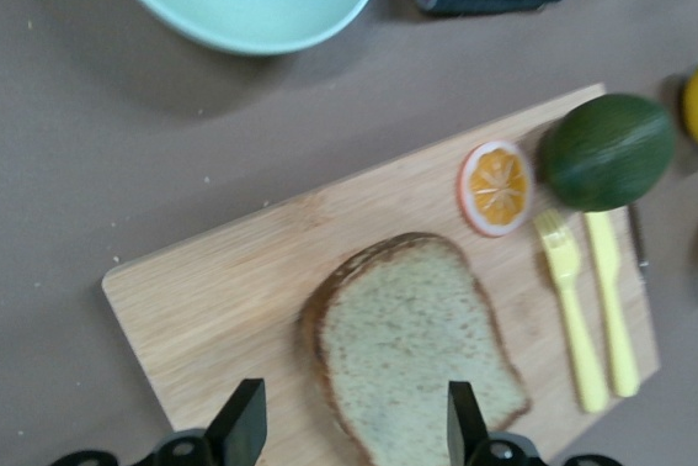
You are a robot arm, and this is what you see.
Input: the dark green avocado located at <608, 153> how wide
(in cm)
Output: About 8.2 cm
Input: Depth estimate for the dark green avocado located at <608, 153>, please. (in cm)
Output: About 26.5 cm
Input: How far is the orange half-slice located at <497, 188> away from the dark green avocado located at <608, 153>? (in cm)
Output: About 6.5 cm
